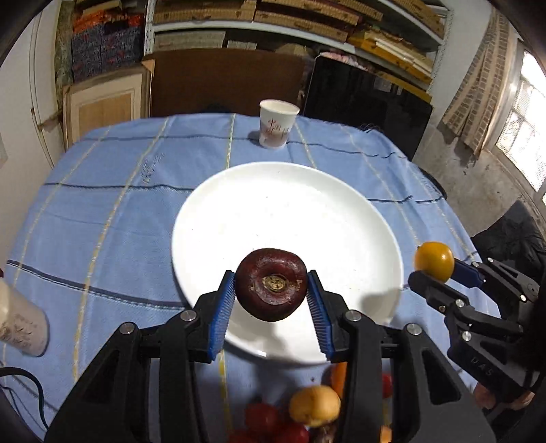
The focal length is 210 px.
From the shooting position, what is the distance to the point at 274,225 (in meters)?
0.255

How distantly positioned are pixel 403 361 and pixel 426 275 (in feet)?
0.317

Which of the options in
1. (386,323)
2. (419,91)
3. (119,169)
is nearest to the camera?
(386,323)

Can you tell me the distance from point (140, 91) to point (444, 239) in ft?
4.445

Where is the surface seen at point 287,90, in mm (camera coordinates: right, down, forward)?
(101, -764, 1013)

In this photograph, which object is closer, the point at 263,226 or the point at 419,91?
the point at 263,226

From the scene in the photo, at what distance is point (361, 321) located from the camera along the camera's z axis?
0.222ft

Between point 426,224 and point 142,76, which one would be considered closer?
point 426,224

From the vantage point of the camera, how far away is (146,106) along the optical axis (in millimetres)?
845

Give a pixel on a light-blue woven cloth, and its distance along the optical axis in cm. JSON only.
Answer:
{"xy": [113, 211], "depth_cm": 22.8}

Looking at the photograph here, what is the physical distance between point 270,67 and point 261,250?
1.170 metres

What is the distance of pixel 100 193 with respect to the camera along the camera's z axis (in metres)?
0.243

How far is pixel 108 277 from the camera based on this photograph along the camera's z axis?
173 mm

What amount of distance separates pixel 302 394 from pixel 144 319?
0.155 metres

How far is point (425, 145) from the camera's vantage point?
126.8 cm

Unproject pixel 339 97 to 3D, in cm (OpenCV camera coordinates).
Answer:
(40.3, -73.2, 100.0)

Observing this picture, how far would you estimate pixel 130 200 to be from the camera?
247 millimetres

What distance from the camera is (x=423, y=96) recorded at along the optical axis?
1.001 metres
